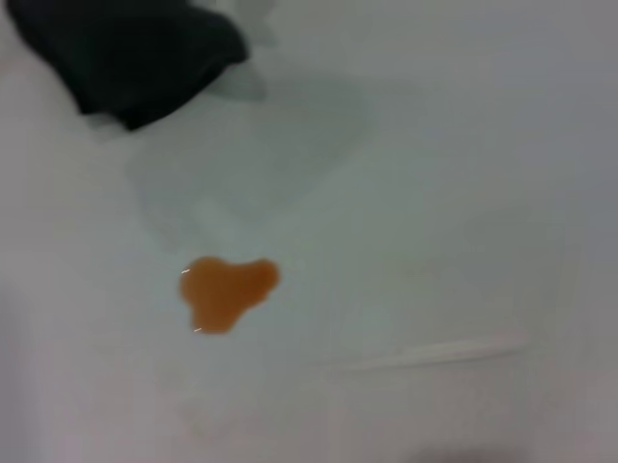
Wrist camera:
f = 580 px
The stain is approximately 39 mm in width.
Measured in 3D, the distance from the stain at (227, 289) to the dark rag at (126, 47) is 129 mm.
